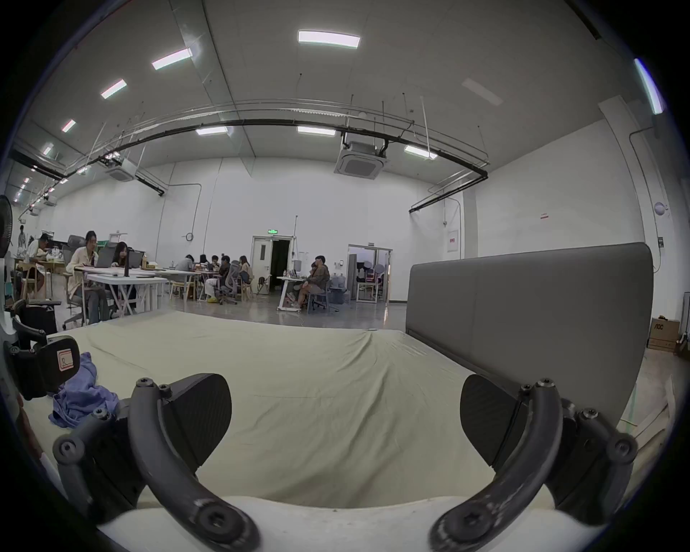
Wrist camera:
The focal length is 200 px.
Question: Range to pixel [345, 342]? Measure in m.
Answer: approximately 1.128 m

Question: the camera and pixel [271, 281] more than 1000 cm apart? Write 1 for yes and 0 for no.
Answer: 0

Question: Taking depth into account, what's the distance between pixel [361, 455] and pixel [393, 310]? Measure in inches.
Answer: approximately 234.8 in

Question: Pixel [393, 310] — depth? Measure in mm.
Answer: approximately 6067 mm

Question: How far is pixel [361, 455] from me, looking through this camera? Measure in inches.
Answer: approximately 12.6 in

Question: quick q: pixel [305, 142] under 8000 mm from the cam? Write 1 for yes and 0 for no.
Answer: 1

